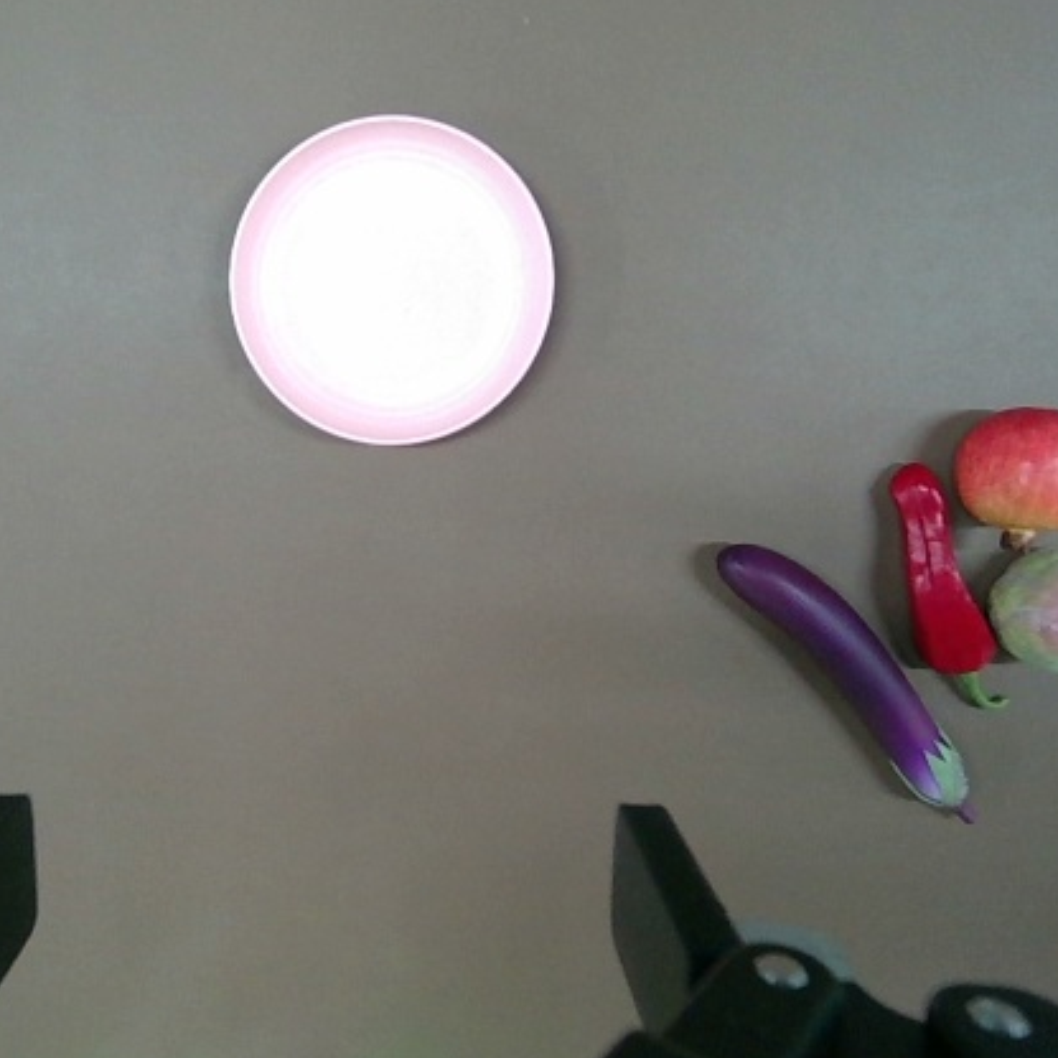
Prompt: Using clock directions with 12 straight ahead, is the purple eggplant nearer 9 o'clock or 3 o'clock for someone in front of the camera facing it?
Response: 9 o'clock

Prompt: Swinging the camera left or right: which one points it more away from the purple eggplant?
Response: left

